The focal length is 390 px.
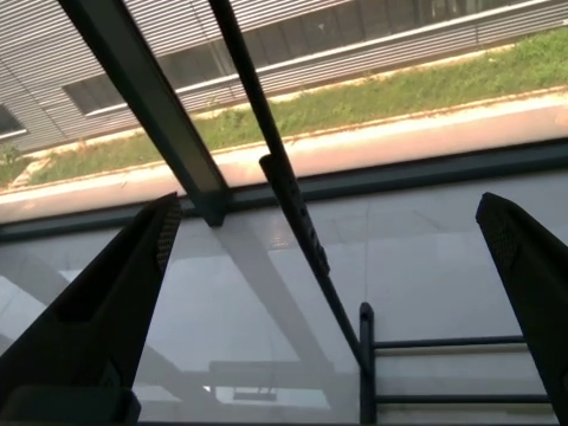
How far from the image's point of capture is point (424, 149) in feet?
4.09

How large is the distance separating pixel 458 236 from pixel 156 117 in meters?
0.94

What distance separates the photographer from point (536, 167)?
1.12 m

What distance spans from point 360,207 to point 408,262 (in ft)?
0.86

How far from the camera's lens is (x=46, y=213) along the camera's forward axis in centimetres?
168.6

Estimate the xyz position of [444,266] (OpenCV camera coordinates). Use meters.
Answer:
(0.449, 0.151, 1.067)

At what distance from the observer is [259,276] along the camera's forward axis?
1262 mm

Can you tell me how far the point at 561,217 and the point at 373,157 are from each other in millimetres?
567

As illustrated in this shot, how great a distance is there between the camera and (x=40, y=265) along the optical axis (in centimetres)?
159.5

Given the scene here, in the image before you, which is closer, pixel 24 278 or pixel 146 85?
pixel 146 85

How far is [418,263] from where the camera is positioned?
1.10m

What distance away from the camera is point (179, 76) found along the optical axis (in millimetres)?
1193

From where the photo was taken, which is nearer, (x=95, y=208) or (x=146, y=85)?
(x=146, y=85)

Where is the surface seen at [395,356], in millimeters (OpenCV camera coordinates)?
(279, 359, 951)

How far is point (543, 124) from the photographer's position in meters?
1.16

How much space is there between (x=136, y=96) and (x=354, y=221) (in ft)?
2.47

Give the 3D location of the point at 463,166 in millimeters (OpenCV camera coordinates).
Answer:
(557, -145, 1181)

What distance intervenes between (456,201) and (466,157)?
0.481 ft

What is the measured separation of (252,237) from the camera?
1.37 metres

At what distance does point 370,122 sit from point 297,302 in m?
0.62
